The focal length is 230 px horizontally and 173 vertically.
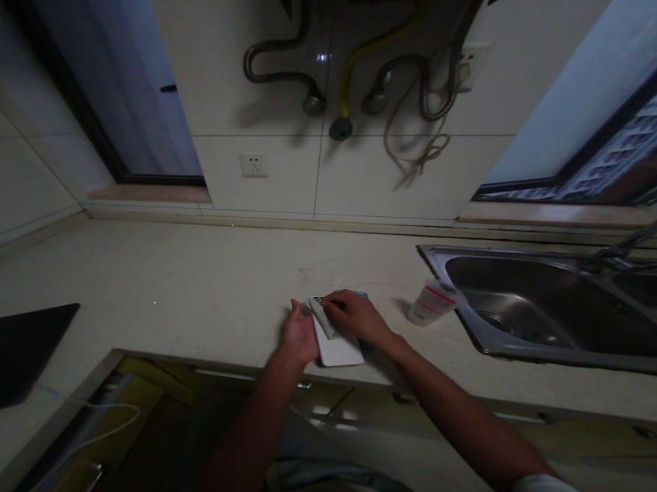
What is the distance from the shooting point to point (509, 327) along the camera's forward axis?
79.5cm

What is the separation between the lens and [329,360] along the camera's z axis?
0.37 meters

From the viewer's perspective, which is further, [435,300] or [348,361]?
[435,300]

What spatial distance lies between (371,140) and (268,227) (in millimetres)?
466

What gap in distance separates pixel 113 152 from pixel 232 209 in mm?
629

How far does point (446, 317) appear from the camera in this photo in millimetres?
531

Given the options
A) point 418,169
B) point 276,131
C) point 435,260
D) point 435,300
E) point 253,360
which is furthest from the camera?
point 435,260

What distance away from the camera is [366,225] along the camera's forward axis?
833 mm

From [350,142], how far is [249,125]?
272 mm

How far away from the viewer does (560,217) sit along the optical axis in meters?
0.93

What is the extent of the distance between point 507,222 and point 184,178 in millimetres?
1084

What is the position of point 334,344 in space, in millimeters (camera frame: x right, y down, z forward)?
(7, 226, 397)

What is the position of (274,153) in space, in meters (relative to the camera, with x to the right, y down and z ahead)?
(-0.157, -0.353, 0.640)

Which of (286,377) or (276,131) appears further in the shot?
(276,131)

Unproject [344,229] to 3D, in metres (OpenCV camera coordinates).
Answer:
(0.052, -0.078, 0.840)

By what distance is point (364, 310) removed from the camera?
397 mm

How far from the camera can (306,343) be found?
386mm

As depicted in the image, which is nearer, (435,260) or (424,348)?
(424,348)

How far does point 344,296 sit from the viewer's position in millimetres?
419

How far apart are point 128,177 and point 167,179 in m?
0.17

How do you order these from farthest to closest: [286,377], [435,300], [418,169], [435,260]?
[435,260]
[418,169]
[435,300]
[286,377]

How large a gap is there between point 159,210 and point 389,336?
88.1cm

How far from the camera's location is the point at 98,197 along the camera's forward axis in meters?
0.73
